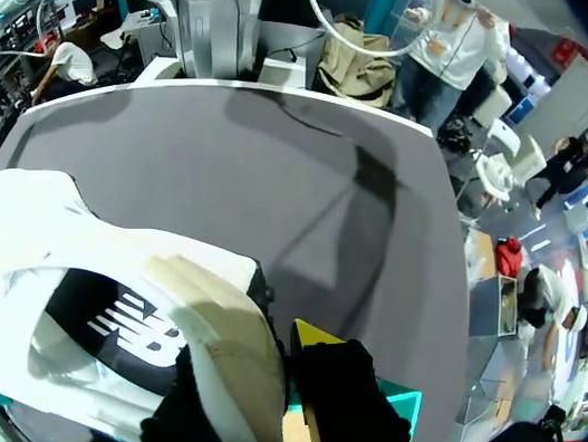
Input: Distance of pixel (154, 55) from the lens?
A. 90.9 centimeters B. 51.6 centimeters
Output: A
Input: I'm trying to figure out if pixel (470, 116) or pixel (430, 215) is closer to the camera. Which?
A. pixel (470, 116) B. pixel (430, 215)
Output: B
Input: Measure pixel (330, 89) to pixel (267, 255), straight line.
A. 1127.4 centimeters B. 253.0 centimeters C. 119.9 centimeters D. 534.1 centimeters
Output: C
